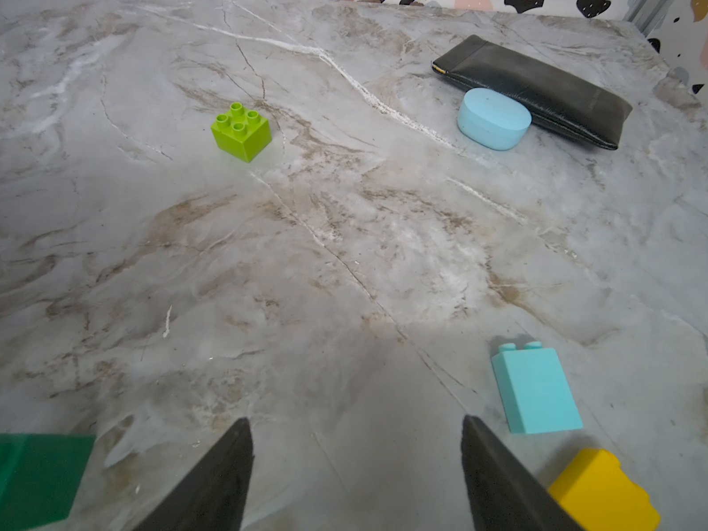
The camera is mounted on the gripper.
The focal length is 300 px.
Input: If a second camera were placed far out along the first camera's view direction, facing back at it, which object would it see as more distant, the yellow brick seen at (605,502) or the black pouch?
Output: the yellow brick
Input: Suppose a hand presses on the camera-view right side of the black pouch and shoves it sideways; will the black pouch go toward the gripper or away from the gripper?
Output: toward the gripper
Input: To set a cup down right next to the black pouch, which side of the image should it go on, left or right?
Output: right
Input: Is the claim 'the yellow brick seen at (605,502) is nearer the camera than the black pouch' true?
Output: yes
